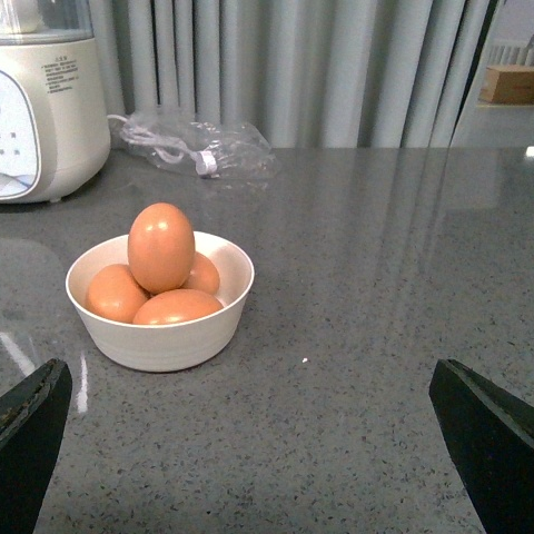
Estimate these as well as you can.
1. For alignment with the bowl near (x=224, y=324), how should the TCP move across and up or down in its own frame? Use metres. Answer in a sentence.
The alignment correction needed for the bowl near (x=224, y=324) in the end effector's frame is 0.002 m to the right and 0.085 m down.
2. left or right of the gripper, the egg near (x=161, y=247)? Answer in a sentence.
The egg near (x=161, y=247) lies to the gripper's left.
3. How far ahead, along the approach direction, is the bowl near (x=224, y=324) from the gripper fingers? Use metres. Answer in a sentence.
The bowl near (x=224, y=324) lies ahead of the gripper tips, along the gripper axis, by 0.132 m.
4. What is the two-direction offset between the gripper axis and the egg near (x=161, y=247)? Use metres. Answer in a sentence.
The sideways and vertical offset from the gripper's axis to the egg near (x=161, y=247) is 0.035 m to the left and 0.048 m down.
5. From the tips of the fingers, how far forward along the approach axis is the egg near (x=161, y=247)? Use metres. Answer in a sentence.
In the gripper's forward direction, the gap from the tips to the egg near (x=161, y=247) measures 0.157 m.
